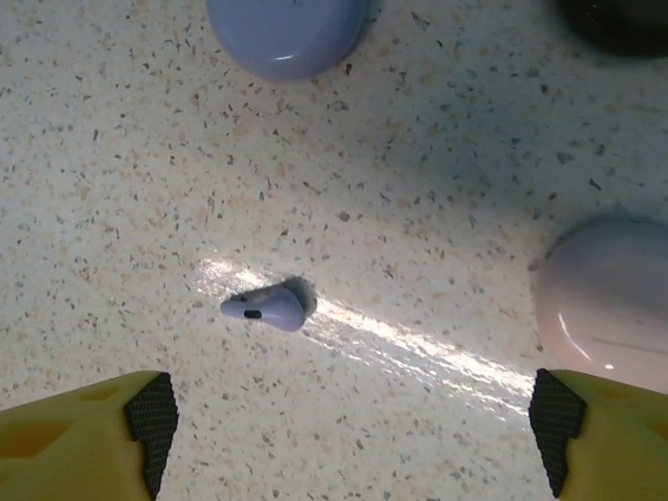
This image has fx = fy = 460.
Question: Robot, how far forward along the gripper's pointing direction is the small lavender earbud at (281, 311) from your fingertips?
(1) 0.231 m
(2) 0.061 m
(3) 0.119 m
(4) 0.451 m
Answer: 2

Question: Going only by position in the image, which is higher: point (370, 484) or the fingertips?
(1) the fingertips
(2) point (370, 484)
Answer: 1

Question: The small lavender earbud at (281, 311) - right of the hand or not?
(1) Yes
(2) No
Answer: 2

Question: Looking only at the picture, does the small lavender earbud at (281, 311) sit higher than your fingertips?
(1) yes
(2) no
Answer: 1

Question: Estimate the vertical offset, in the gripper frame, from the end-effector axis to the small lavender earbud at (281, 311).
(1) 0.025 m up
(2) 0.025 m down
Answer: 2

